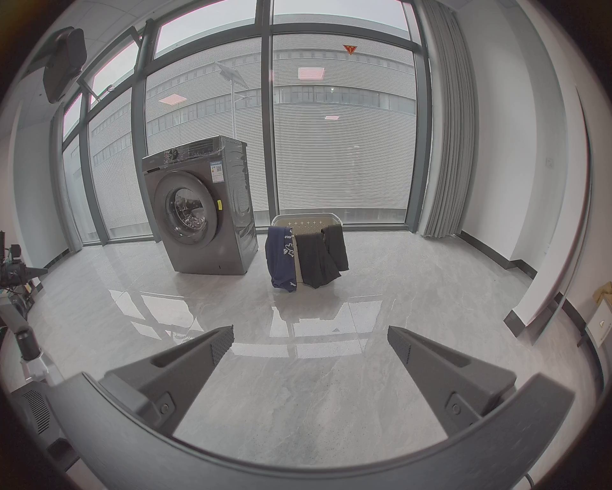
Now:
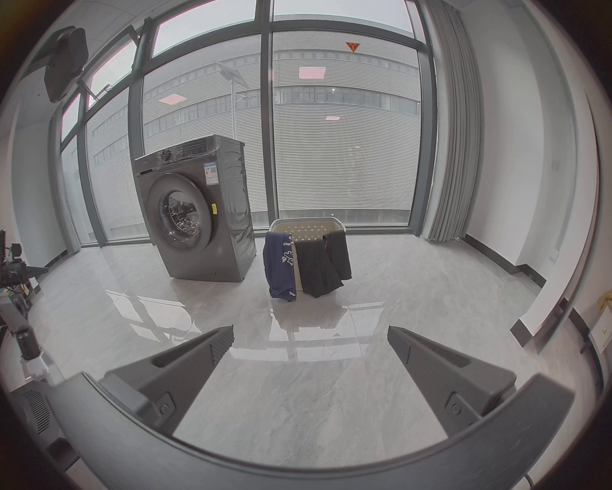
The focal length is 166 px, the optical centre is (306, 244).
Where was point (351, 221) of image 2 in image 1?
[350, 220]
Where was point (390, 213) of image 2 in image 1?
[389, 213]
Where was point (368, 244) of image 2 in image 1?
[365, 240]
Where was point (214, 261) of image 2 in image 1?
[219, 254]
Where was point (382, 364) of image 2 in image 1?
[377, 348]
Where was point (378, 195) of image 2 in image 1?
[375, 193]
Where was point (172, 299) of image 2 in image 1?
[176, 294]
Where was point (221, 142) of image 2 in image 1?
[226, 143]
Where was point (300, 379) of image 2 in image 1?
[300, 362]
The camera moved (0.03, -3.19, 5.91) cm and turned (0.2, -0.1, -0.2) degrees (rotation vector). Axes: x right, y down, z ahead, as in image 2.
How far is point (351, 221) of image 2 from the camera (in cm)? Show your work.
Same point in image 1: (350, 220)
Lens distortion: small
With the camera's turn undone = (350, 220) rotated by (-0.2, 0.1, 0.2) degrees = (350, 221)
Parallax in x = 350 − 351 = -1 px, too small to triangulate
Depth by eye ≈ 166.9 cm
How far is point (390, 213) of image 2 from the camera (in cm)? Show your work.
Same point in image 1: (389, 213)
Lens distortion: too large to triangulate
Depth by eye ≈ 163.5 cm
